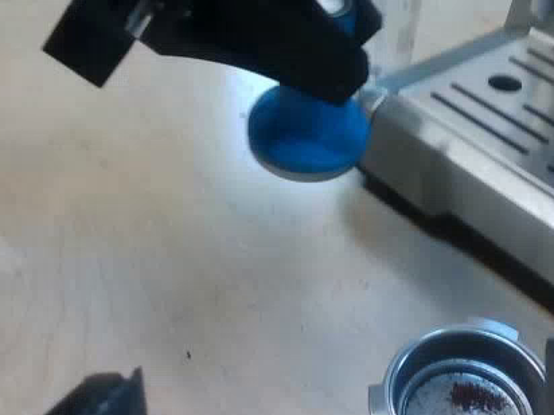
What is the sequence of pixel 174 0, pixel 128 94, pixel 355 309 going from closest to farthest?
pixel 174 0 → pixel 355 309 → pixel 128 94

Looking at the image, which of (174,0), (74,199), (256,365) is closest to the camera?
(174,0)

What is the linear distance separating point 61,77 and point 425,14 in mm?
269

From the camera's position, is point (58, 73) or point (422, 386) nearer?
point (422, 386)

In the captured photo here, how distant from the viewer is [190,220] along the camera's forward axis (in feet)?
1.453

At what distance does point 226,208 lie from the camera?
1.478 feet

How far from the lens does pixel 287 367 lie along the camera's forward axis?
36.7 cm

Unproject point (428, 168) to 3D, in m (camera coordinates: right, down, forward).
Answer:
(0.076, -0.020, 0.410)

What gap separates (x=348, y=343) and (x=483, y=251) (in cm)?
9.6

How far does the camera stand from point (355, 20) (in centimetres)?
31.7

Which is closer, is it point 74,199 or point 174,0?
point 174,0

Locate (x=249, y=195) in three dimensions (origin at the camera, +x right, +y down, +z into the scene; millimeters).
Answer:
(-15, -7, 459)

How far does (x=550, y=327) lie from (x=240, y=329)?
0.147 metres

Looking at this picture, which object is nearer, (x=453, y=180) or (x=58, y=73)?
(x=453, y=180)

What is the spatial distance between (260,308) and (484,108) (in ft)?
0.514

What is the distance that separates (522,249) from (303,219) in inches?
4.78

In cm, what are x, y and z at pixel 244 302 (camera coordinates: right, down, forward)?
(-1.6, 4.6, 39.7)

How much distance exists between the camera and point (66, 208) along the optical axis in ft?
1.479

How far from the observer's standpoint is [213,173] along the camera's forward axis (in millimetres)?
474

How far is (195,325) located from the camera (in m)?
0.386

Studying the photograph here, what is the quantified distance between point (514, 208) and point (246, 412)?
0.153 m

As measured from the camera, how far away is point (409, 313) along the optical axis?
0.390 meters

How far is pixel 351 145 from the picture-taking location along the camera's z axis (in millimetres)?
327
